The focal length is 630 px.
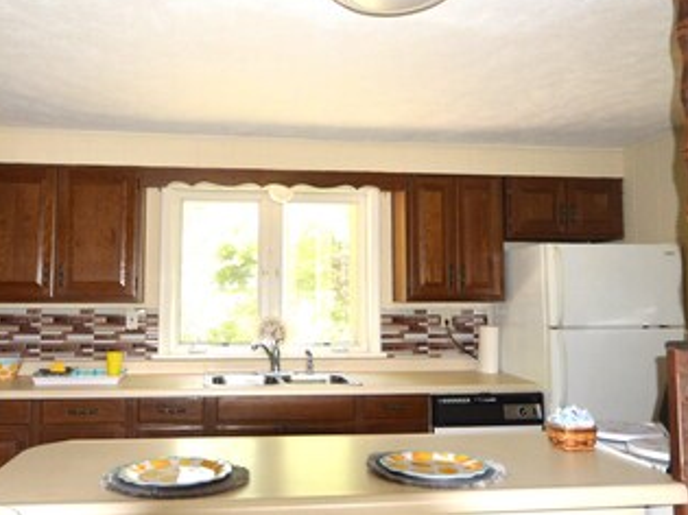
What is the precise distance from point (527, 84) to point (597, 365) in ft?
5.22

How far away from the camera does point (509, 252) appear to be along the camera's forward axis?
163 inches

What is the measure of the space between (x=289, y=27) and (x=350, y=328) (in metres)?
2.31

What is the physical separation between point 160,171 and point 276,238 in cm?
87

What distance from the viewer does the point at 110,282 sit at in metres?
3.49

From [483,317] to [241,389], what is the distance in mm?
1794

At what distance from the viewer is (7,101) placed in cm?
303

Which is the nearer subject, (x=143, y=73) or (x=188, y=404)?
(x=143, y=73)

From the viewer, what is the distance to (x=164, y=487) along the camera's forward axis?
4.66ft

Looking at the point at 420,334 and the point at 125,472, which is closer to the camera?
the point at 125,472

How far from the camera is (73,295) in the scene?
345 cm

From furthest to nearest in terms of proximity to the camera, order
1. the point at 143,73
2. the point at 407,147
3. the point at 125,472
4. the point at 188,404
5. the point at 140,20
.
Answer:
the point at 407,147, the point at 188,404, the point at 143,73, the point at 140,20, the point at 125,472

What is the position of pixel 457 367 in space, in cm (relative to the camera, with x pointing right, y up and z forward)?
(72, -72, 427)

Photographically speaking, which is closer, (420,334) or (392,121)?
(392,121)

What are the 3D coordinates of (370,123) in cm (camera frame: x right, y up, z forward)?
(13, 77, 361)

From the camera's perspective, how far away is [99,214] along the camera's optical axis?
11.5 feet

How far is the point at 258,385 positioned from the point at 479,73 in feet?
6.47

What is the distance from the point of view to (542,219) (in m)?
4.18

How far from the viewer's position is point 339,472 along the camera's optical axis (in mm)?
1700

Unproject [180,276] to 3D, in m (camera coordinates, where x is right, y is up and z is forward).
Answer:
(-1.06, -0.12, 3.91)

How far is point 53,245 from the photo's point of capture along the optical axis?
3.44 metres

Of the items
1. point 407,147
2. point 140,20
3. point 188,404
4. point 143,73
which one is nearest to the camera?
point 140,20

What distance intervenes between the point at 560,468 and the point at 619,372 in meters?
2.02
